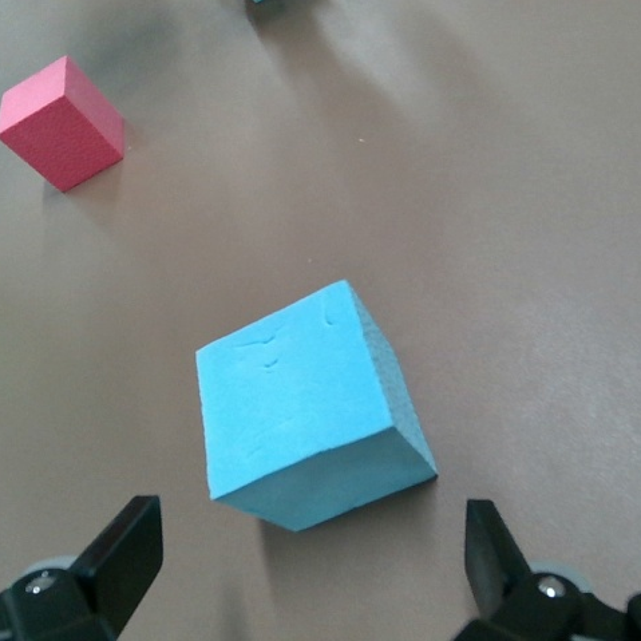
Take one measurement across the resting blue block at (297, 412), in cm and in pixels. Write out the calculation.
Physical size ≈ 8.1 cm
Endpoints: (260, 320), (338, 514)
Size in pixels = √((338 − 260)² + (514 − 320)²) = 209 px
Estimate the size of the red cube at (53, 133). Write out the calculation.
Physical size ≈ 8.0 cm
Endpoints: (24, 159), (101, 92)
Size in pixels = √((101 − 24)² + (159 − 92)²) = 102 px
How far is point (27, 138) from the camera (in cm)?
36.7
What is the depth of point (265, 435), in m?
0.167
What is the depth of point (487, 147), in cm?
27.5
